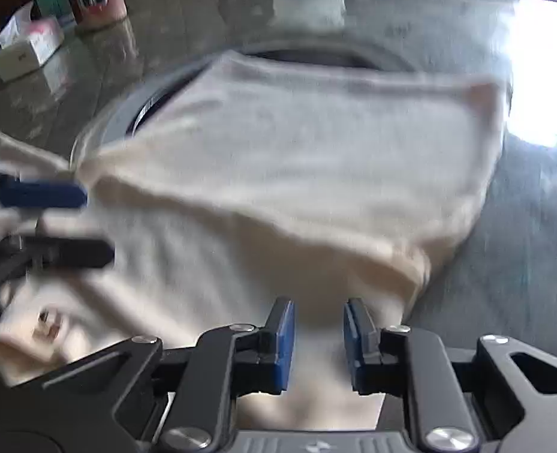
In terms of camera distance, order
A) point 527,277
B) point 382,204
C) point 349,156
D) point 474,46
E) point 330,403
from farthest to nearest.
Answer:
point 474,46 > point 349,156 > point 382,204 > point 527,277 > point 330,403

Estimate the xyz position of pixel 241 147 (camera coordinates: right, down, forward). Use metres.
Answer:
(-0.027, -0.057, 0.319)

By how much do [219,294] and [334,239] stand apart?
0.061 metres

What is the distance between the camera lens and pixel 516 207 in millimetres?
226

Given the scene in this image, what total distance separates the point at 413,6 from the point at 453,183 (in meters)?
0.354

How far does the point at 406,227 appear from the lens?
0.730 feet

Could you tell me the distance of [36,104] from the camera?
482 mm

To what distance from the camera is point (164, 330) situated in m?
0.196

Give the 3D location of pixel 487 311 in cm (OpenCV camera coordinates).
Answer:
(9.5, 4.0, 18.6)

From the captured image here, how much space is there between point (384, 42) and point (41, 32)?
1.771 ft

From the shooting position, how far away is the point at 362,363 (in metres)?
0.094

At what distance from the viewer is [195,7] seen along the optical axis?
0.638m

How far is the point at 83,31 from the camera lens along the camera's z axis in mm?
699

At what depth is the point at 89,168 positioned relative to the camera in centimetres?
30.6

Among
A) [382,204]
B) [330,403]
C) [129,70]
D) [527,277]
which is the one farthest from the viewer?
[129,70]

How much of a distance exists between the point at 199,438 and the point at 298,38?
0.470 metres

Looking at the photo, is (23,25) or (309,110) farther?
(23,25)

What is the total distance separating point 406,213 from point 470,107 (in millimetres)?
124

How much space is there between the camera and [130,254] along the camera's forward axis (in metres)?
0.243

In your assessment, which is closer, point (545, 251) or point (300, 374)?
point (300, 374)

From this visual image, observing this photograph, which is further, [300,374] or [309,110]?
[309,110]

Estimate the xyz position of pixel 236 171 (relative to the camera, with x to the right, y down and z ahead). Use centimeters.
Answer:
(-2.8, -3.6, 29.8)

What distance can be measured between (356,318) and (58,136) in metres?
0.390
